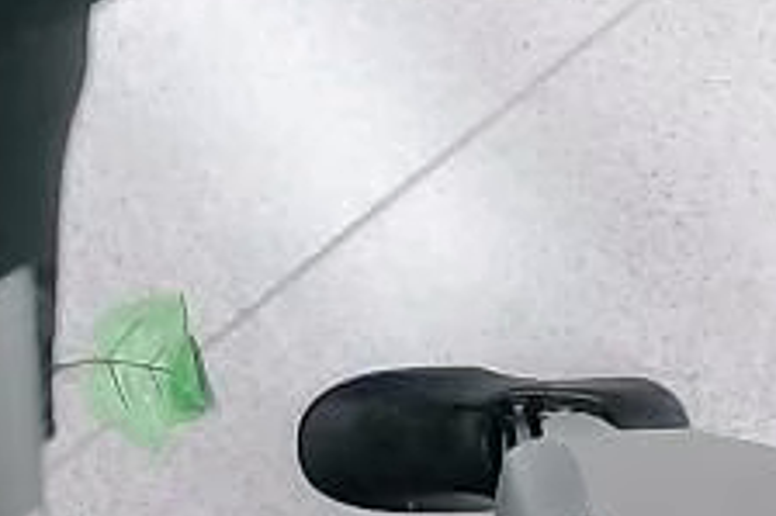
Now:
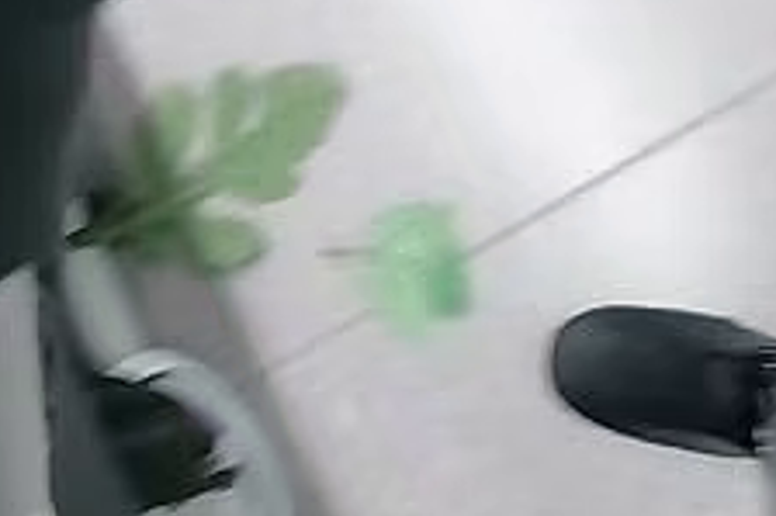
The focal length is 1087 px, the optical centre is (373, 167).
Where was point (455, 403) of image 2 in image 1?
[207, 509]
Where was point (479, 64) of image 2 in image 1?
[187, 143]
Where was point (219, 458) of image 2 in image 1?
out of view
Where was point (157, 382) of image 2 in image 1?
out of view
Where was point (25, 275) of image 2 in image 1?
on the gripper
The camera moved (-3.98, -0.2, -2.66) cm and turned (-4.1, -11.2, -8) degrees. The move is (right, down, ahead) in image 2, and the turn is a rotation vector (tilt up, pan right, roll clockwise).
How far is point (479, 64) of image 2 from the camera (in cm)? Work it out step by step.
Match in image 1: (187, 143)
Lens distortion: small
Without the rotation = (187, 143) rotated by (4.1, 11.2, 8) degrees = (411, 55)
Disparity in x = 411 - 479 = -68 px
Pixels from centre = 411 - 373 = 38 px
Depth = (focal length * move right - pixels from centre * move ahead) / disparity = (1087 * (-3.98) - 38 * (-2.66)) / (-68) = (-4326.26 - (-101.08)) / (-68) = -4225.18 / (-68) = 62.1 cm
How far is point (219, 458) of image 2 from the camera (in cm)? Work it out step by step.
Match in image 1: out of view, so can't triangulate
Depth ≈ 56.6 cm
